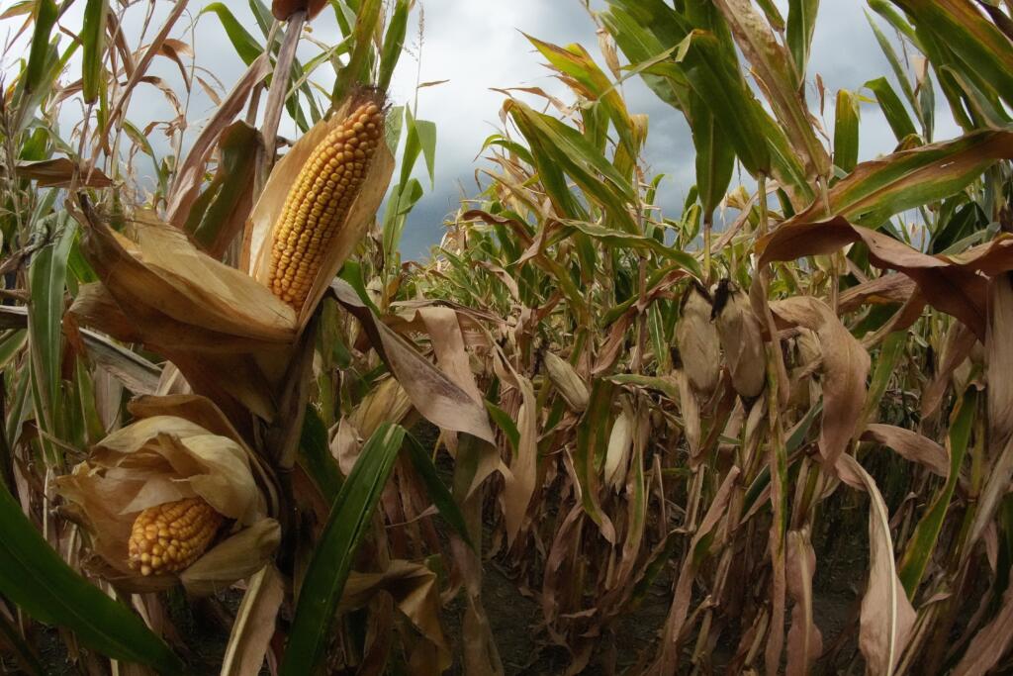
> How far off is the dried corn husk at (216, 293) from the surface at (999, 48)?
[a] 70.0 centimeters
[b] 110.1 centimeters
a
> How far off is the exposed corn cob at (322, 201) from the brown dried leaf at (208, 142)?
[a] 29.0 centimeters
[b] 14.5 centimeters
a
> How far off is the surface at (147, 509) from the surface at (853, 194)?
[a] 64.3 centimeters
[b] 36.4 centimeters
a
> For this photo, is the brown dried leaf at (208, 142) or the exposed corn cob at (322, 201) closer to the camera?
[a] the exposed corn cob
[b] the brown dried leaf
a
